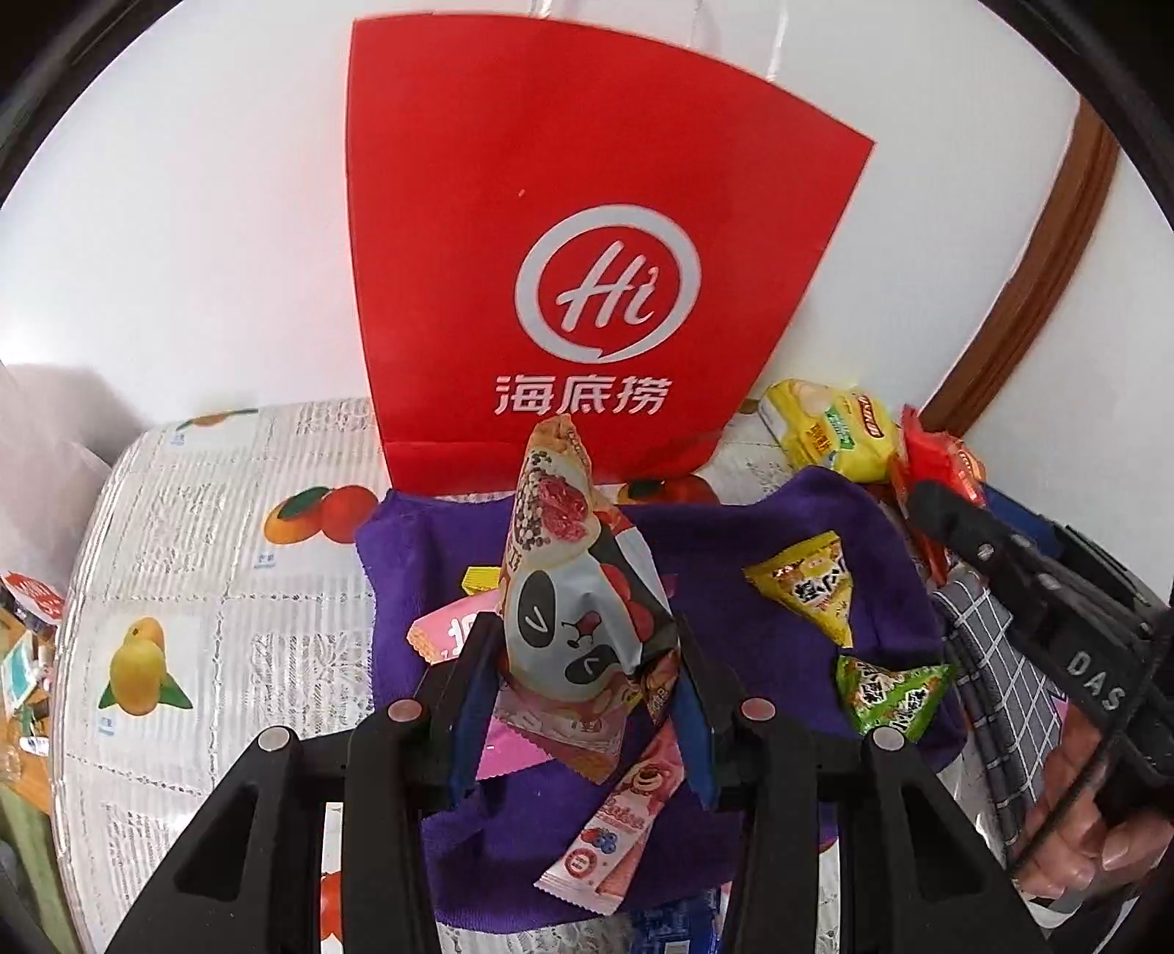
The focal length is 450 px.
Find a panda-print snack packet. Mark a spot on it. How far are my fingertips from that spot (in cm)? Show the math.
Where the fingertips would meet: pixel (578, 626), depth ≈ 13.1 cm
Panda-print snack packet: pixel (585, 604), depth ≈ 9.6 cm
Ahead = object depth − fingertip depth = 9.6 − 13.1 = -3.5 cm
Right of the fingertips ≈ 0.2 cm
Down from the fingertips ≈ -1.4 cm
Straight-line distance = √(ahead² + right² + down²) = √((-3.5)² + 0.2² + (-1.4)²) = 3.8 cm
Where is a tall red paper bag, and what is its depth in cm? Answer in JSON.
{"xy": [593, 223], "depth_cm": 15.4}
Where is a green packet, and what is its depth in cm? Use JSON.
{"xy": [878, 697], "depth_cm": 20.1}
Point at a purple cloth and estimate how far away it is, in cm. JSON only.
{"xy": [486, 849], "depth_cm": 16.1}
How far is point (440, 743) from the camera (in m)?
0.068
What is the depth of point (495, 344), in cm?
19.8
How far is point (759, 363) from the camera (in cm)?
24.3
